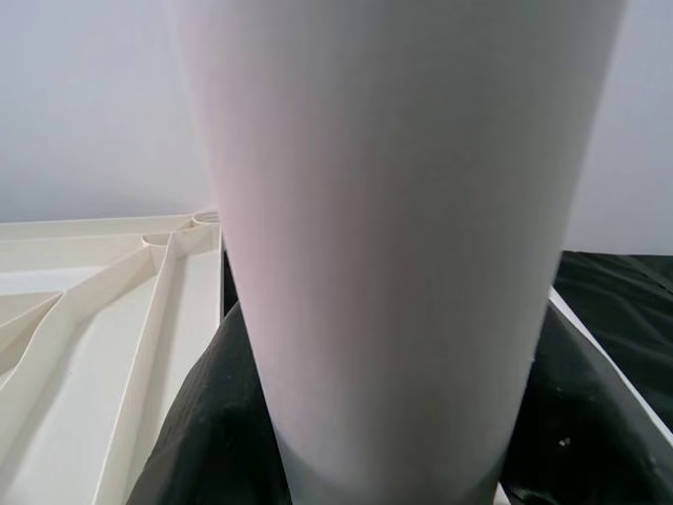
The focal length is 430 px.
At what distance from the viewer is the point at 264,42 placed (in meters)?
0.042

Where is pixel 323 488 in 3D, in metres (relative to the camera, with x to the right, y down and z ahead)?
(-0.002, 0.035, 0.062)

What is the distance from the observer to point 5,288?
378mm

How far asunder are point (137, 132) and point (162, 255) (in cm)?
12.8

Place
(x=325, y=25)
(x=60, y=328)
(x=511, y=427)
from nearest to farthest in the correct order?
(x=325, y=25) → (x=511, y=427) → (x=60, y=328)

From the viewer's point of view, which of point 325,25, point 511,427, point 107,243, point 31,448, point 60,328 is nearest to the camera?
point 325,25

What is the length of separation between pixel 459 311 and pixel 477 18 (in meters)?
0.033

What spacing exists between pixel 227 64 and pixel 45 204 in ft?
1.716

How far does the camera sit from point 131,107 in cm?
42.5

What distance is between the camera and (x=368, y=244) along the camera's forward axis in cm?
4.9

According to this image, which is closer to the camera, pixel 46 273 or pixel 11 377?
pixel 11 377

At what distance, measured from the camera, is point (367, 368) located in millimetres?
58

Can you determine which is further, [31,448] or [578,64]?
[31,448]

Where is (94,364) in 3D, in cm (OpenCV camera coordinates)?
(-17.6, 8.5, 30.4)

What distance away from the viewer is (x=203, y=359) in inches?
2.65

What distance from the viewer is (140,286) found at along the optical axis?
0.403 metres

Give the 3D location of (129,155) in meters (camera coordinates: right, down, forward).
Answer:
(-0.218, -0.096, 0.441)

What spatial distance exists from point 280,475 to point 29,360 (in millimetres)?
307

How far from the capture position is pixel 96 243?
0.425 meters

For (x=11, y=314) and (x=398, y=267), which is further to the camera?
(x=11, y=314)

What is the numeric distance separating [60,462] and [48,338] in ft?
0.373

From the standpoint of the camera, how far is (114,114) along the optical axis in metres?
0.428

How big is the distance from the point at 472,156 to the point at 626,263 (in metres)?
0.513
